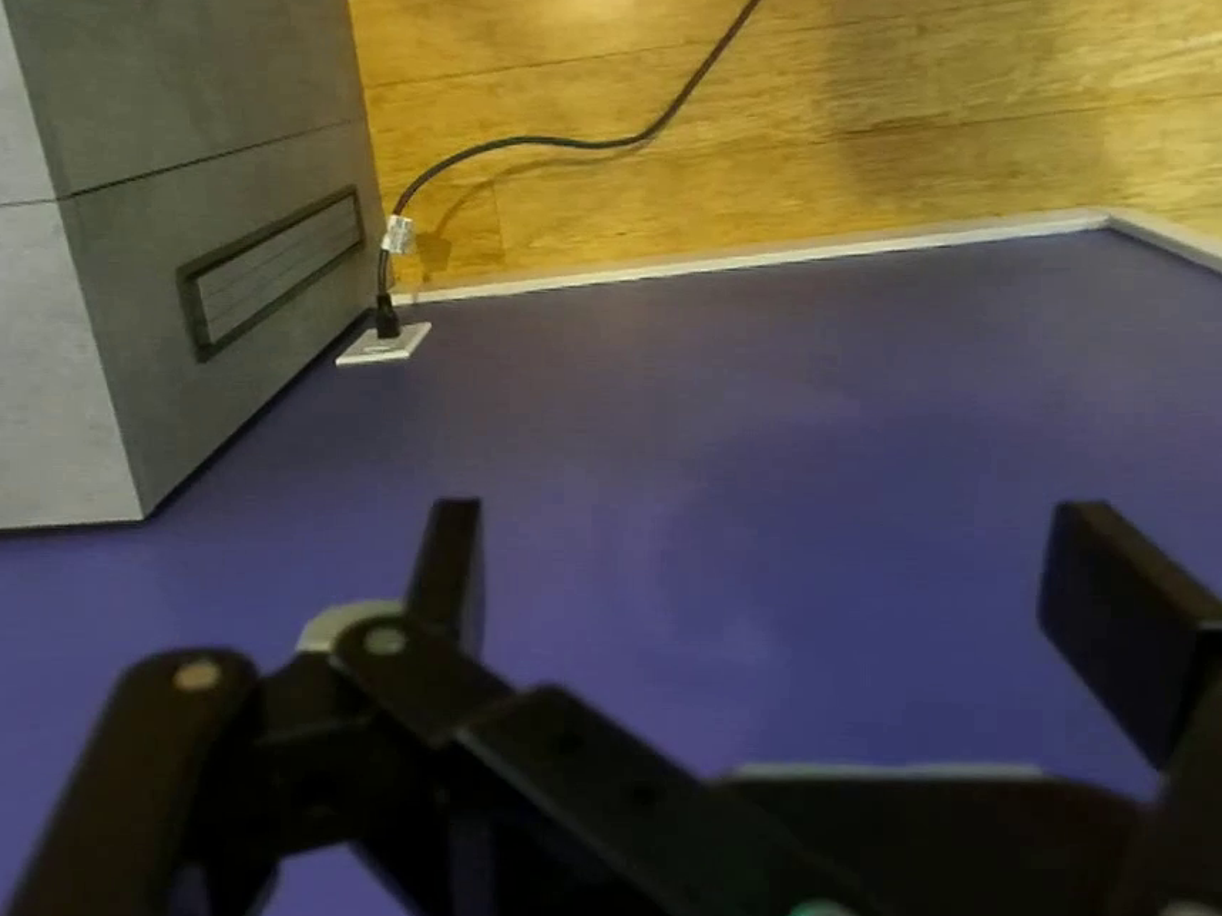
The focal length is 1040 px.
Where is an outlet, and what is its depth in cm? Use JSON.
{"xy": [408, 338], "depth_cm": 115.2}
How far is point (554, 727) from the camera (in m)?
0.094
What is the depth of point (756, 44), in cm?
127.8
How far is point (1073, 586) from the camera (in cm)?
15.4
